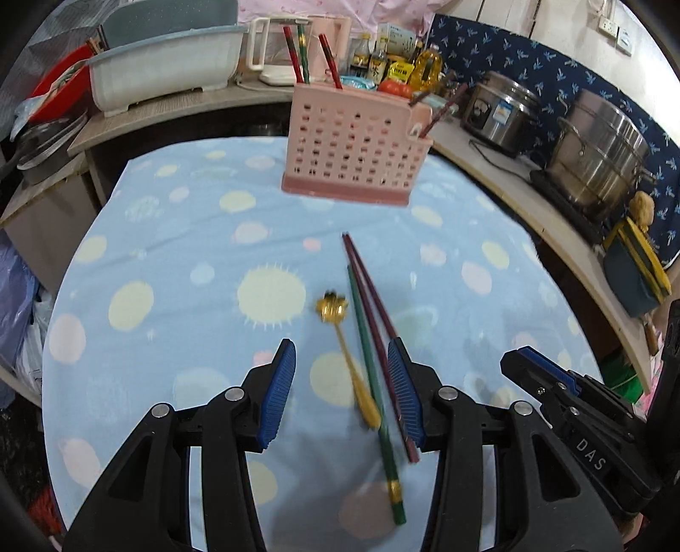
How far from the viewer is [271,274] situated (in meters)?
0.24

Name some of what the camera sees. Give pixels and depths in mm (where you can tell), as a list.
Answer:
- grey dish rack (165, 73)
- steel pot (604, 156)
- pink perforated utensil basket (354, 156): 302 mm
- rice cooker (502, 110): 581 mm
- kettle (272, 46)
- blue dotted cloth (170, 255): 228 mm

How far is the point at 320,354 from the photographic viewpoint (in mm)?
201

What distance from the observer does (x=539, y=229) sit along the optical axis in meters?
0.41

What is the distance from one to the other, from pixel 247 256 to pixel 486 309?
26.8 cm

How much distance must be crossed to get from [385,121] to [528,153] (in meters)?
0.98

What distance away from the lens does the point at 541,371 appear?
11.8 cm

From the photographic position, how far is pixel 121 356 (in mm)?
153

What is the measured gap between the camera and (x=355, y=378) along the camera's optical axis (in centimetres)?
19.3

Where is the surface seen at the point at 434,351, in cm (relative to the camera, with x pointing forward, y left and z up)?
(22.1, -8.6, -6.9)

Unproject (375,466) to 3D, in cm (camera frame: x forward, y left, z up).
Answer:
(14.9, -2.5, -13.6)

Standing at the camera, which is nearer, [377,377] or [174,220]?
[377,377]

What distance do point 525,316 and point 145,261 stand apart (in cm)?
45.1

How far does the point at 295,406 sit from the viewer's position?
0.558 feet

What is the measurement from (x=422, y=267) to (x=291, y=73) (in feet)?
2.15

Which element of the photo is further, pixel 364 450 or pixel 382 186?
pixel 382 186

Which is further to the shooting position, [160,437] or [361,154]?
[361,154]

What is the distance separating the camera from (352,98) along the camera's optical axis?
241mm
